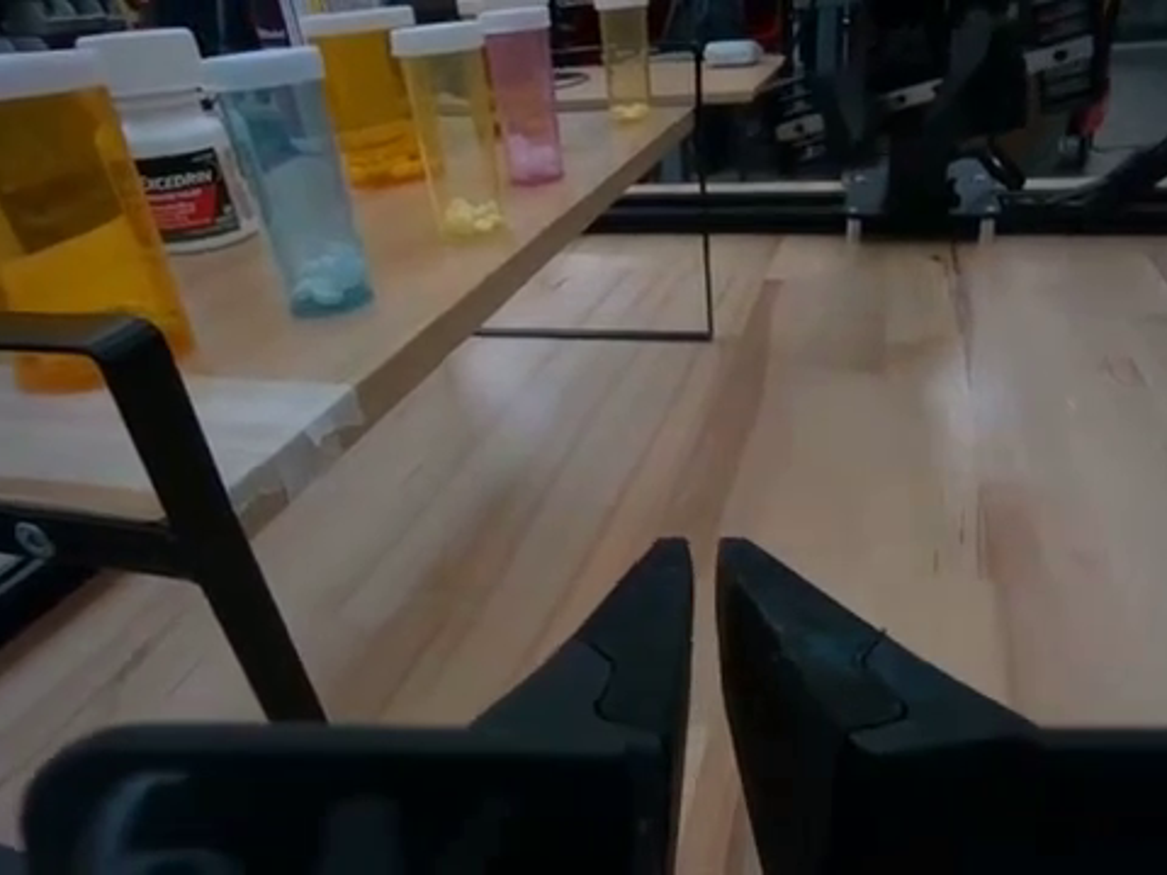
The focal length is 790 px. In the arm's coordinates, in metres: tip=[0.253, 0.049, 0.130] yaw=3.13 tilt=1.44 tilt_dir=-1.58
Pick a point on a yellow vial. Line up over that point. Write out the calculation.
Yellow vial: pixel (1, 122)
Where the gripper would land: below the image
Offset right in the image ≈ -0.128 m
Offset up in the image ≈ 0.073 m
Image right, in the arm's axes = (cos(yaw), sin(yaw)) = (cos(3.13), sin(3.13)) = (-1.000, 0.012)
Image up, in the arm's axes = (-sin(yaw), cos(yaw)) = (-0.012, -1.000)
Move = offset right × image right + offset up × image up = -0.128 × (-1.000, 0.012) + 0.073 × (-0.012, -1.000) = (0.127, -0.075) m
Goal = tip + move = (0.253, 0.049) + (0.127, -0.075) = (0.380, -0.026) m
Distance to move = √(0.127² + (-0.075)²) = 0.147 m
Lined up already (within 0.02 m)? 0.147 ≥ 0.02, so no
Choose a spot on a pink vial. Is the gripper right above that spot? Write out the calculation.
Pink vial: pixel (543, 132)
Where the gripper would land: below the image
Offset right in the image ≈ -0.046 m
Offset up in the image ≈ 0.243 m
Image right, in the arm's axes = (cos(yaw), sin(yaw)) = (cos(3.13), sin(3.13)) = (-1.000, 0.012)
Image up, in the arm's axes = (-sin(yaw), cos(yaw)) = (-0.012, -1.000)
Move = offset right × image right + offset up × image up = -0.046 × (-1.000, 0.012) + 0.243 × (-0.012, -1.000) = (0.043, -0.244) m
Goal = tip + move = (0.253, 0.049) + (0.043, -0.244) = (0.296, -0.195) m
Distance to move = √(0.043² + (-0.244)²) = 0.248 m
Lined up (within 0.02 m)? 0.248 ≥ 0.02, so no
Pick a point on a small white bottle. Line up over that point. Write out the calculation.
Small white bottle: pixel (147, 59)
Where the gripper would land: below the image
Offset right in the image ≈ -0.159 m
Offset up in the image ≈ 0.182 m
Image right, in the arm's axes = (cos(yaw), sin(yaw)) = (cos(3.13), sin(3.13)) = (-1.000, 0.012)
Image up, in the arm's axes = (-sin(yaw), cos(yaw)) = (-0.012, -1.000)
Move = offset right × image right + offset up × image up = -0.159 × (-1.000, 0.012) + 0.182 × (-0.012, -1.000) = (0.157, -0.184) m
Goal = tip + move = (0.253, 0.049) + (0.157, -0.184) = (0.410, -0.135) m
Distance to move = √(0.157² + (-0.184)²) = 0.242 m
Lined up already (within 0.02 m)? 0.242 ≥ 0.02, so no
